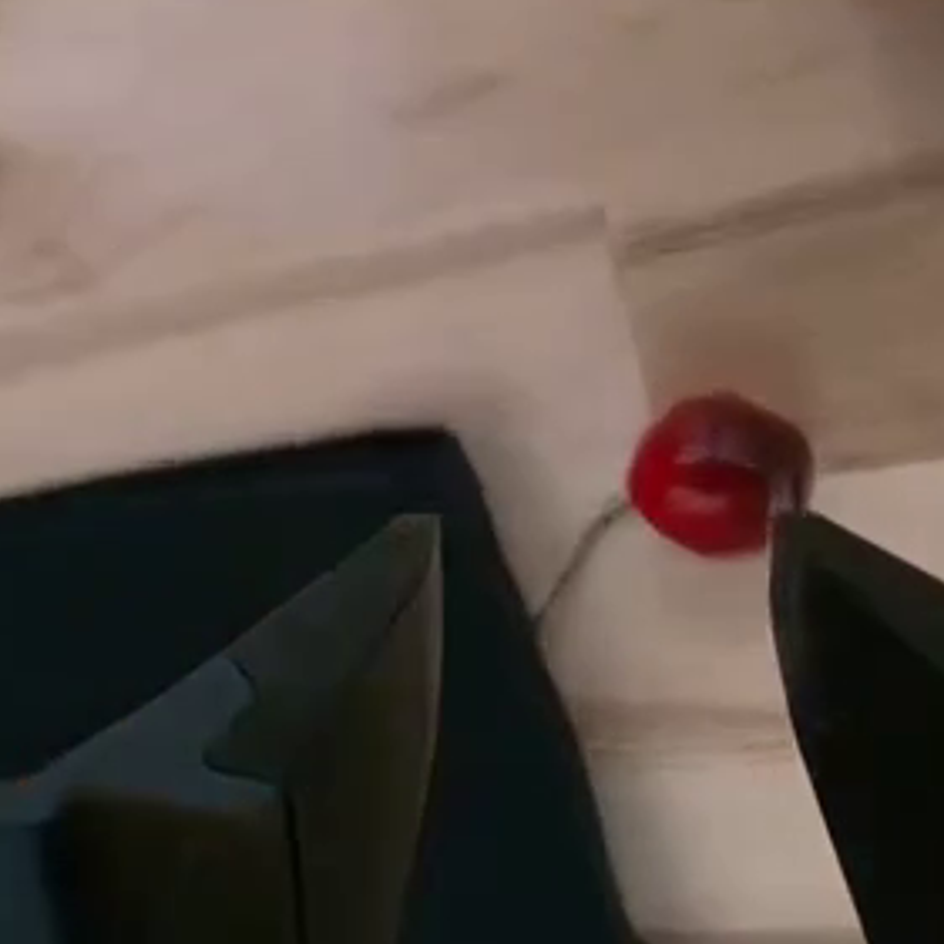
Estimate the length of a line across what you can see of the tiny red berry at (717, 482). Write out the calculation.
True span ≈ 2.0 cm
Endpoints: (684, 549), (756, 405)
Apparent span = √((756 − 684)² + (549 − 405)²) = 161 px
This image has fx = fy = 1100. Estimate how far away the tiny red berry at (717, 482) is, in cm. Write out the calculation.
Depth = focal length × true span ÷ apparent span = 1100 × 2.0 ÷ 161 = 13.7 cm
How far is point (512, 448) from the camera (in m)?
0.158
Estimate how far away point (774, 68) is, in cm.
12.9
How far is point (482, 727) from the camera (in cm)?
16.0
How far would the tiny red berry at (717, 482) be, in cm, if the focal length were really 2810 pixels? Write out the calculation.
Depth = focal length × true span ÷ apparent span = 2810 × 2.0 ÷ 161 = 34.9 cm
